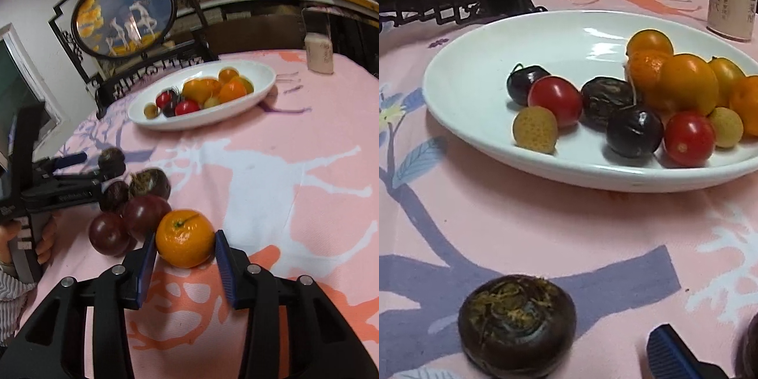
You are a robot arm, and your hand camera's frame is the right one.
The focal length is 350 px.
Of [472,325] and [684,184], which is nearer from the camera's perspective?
[472,325]

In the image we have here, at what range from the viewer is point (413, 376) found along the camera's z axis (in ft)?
0.351

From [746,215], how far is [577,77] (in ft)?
0.544

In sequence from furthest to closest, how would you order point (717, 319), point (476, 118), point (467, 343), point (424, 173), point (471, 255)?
point (476, 118)
point (424, 173)
point (471, 255)
point (717, 319)
point (467, 343)

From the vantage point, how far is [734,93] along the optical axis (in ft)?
0.644

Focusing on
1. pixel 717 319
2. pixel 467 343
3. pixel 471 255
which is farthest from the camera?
pixel 471 255

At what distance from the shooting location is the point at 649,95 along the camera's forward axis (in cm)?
20.5

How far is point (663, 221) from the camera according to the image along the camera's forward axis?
167 mm

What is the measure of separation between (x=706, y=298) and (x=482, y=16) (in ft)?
1.366

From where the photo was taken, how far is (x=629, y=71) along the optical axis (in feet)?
0.711

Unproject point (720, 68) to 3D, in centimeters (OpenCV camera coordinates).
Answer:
(10.7, -8.4, 21.5)

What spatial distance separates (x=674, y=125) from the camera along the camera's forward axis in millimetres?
173

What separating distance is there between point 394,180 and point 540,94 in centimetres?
9.7

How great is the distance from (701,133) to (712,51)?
0.159 m

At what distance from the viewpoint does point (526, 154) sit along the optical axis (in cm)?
14.5

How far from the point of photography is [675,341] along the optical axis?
99 mm

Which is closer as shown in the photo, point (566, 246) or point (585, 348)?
point (585, 348)

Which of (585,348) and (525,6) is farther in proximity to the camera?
(525,6)

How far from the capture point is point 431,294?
0.440ft

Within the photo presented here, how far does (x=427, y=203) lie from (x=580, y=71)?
169 millimetres

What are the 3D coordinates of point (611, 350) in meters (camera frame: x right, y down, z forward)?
(0.018, 0.060, 0.121)

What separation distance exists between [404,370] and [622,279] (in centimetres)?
9.6

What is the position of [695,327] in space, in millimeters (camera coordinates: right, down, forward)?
(54, 53, 127)
